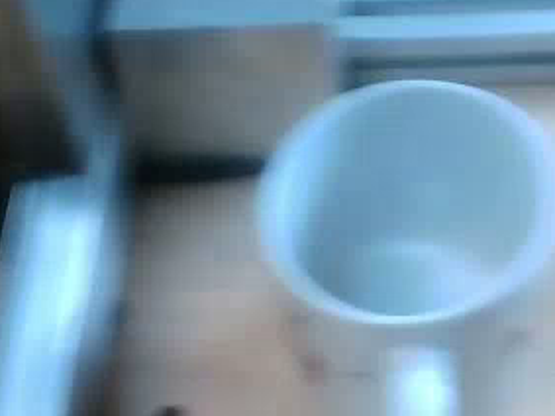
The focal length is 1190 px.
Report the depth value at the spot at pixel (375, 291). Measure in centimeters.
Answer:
41.4
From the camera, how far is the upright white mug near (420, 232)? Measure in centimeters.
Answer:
40.7
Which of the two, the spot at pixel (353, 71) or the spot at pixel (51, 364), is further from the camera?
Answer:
spot at pixel (353, 71)
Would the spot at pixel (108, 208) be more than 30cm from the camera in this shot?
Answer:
Yes.
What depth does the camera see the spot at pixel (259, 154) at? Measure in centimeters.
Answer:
45.2
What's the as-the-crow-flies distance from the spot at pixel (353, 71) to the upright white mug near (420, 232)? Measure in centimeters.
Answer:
8.6
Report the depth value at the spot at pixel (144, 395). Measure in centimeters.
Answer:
41.7
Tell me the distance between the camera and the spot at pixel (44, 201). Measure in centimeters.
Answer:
40.1
